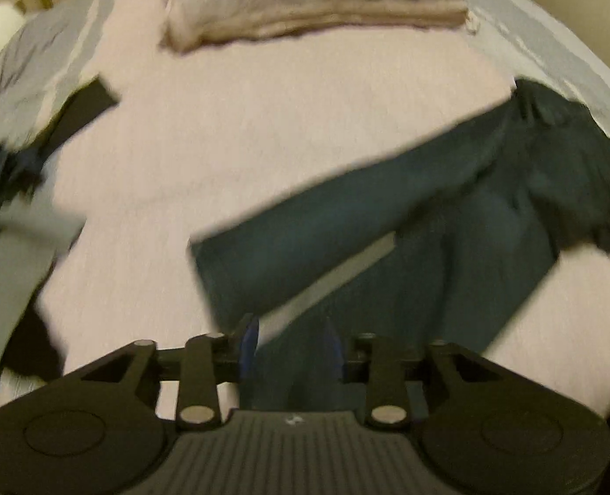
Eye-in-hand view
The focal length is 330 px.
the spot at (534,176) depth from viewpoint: 39.6 cm
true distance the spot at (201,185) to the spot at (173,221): 5.9 cm
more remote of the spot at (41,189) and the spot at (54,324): The spot at (41,189)
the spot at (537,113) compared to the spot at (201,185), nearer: The spot at (201,185)
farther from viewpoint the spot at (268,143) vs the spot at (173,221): The spot at (268,143)
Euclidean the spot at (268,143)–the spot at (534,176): 39.9 cm
